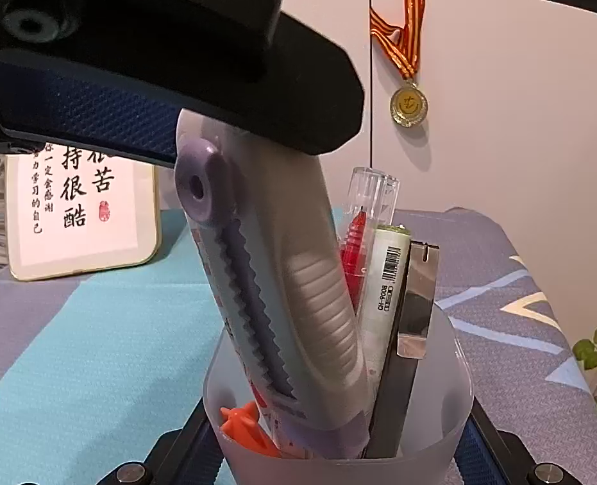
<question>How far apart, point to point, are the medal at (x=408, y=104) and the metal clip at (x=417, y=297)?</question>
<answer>Around 50.3 cm, point to point.</answer>
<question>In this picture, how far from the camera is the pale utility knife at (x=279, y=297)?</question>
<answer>The camera is 6.3 cm from the pale utility knife at (x=279, y=297).</answer>
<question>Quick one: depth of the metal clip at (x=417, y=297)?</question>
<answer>Close to 10.9 cm.</answer>
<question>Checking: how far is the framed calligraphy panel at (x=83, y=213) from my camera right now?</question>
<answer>It's roughly 36.3 cm from the lens.</answer>
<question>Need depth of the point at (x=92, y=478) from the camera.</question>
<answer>Around 15.8 cm.</answer>
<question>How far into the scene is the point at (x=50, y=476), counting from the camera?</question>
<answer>15.6 cm or so.</answer>
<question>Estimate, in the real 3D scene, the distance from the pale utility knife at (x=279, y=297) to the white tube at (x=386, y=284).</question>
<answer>Estimated: 5.2 cm.</answer>
